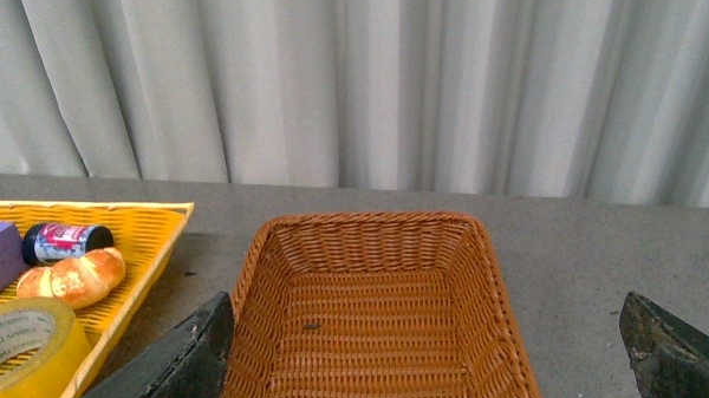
Q1. alignment move for the tape at column 43, row 323 (inches)?
A1. left 12, down 9

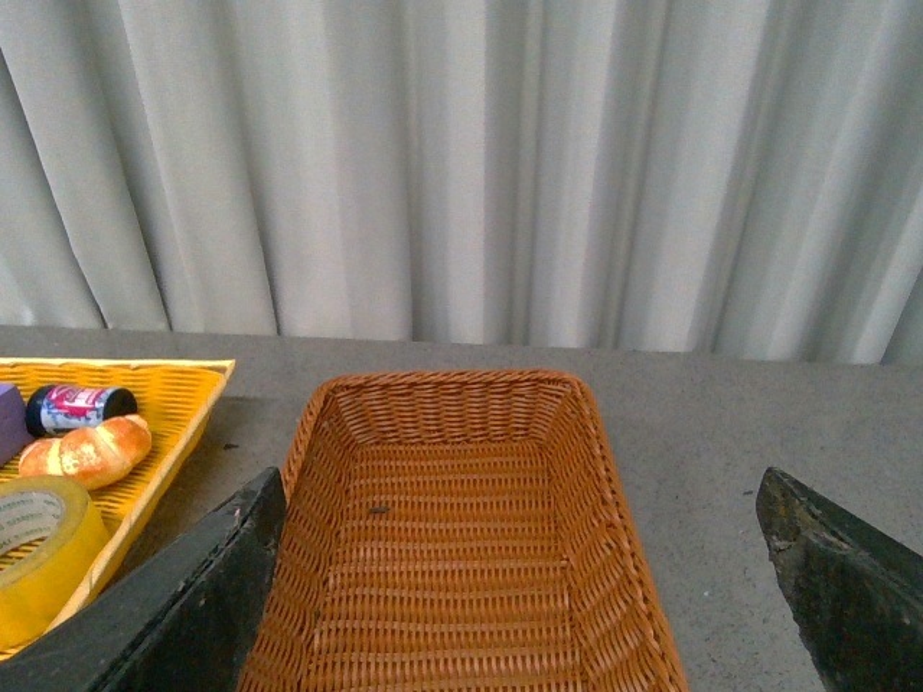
Q2. alignment move for the tape at column 49, row 508 (inches)?
A2. left 12, down 9

